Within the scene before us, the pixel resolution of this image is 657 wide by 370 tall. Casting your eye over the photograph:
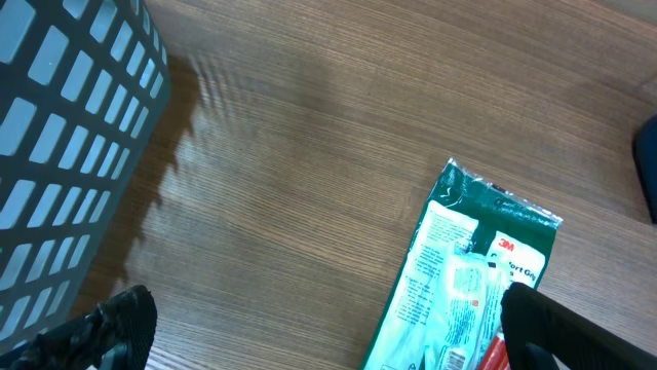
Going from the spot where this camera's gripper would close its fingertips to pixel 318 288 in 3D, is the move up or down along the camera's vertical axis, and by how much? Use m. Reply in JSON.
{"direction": "down", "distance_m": 0.063}

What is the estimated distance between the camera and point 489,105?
0.35 m

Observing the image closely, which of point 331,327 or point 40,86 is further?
point 331,327

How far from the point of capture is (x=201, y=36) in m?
0.33

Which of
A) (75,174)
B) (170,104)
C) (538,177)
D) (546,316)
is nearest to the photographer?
(546,316)

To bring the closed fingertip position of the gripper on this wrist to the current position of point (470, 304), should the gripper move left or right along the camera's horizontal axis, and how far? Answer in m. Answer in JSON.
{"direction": "right", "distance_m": 0.122}

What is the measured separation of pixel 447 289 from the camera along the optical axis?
285 millimetres

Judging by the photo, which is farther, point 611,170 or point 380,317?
point 611,170

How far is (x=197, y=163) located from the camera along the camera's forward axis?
0.32m

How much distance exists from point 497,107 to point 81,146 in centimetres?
36.8

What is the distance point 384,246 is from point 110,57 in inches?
10.28

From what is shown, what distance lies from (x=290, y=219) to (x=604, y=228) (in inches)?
12.98

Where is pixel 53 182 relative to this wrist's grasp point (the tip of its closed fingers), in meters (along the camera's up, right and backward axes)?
(0.035, -0.155, -0.091)

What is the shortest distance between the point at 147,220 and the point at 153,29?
164 millimetres

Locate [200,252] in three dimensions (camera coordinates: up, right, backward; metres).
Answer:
(-0.061, -0.119, -0.306)

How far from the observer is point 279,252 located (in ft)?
1.03

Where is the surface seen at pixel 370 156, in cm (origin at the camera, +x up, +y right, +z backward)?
(2.9, 4.1, -33.3)

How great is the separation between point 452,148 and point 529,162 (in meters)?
0.09

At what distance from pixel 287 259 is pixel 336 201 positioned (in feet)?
0.23

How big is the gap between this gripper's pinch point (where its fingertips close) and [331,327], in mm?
235

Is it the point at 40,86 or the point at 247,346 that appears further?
the point at 247,346

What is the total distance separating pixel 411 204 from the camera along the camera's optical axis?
0.33 meters

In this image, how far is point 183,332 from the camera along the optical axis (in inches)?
11.68

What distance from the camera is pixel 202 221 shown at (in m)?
0.31

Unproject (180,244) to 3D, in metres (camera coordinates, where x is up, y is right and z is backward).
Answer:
(-0.054, -0.137, -0.305)

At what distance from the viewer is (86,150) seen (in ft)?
0.67

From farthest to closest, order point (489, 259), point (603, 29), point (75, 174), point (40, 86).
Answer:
1. point (603, 29)
2. point (489, 259)
3. point (75, 174)
4. point (40, 86)
